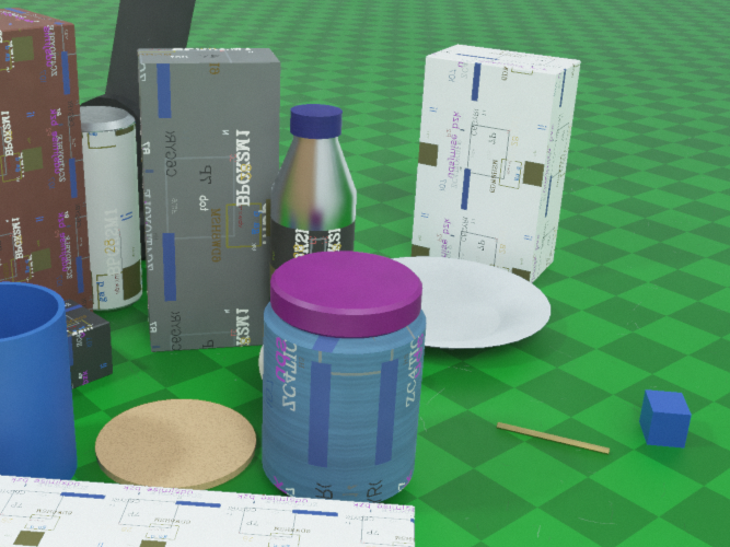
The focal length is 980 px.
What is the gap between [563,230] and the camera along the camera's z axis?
0.867 metres

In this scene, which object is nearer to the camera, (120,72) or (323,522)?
(323,522)

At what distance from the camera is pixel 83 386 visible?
58.0 cm

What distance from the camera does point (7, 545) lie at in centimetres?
39.4

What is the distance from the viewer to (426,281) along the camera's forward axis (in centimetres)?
73.0

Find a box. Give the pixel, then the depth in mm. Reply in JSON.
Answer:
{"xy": [4, 148], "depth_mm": 565}

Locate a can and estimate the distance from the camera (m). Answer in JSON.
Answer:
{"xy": [112, 207], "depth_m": 0.640}

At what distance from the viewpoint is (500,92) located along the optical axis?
708 mm

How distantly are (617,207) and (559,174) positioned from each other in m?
0.197

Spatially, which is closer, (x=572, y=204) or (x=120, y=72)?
(x=120, y=72)

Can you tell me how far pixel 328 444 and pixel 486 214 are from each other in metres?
0.327

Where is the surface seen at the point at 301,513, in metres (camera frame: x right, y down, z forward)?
(-0.027, 0.104, 0.424)

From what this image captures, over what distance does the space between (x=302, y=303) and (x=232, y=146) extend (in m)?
0.170

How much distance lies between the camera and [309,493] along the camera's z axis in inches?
18.80

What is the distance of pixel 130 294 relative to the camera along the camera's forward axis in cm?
67.4

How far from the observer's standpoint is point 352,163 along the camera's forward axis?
1.019 meters

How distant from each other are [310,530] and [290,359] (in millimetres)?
80

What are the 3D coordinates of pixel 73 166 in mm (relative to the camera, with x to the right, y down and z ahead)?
(-180, -66, 601)

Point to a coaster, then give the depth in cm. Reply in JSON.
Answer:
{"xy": [176, 445], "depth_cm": 52.1}
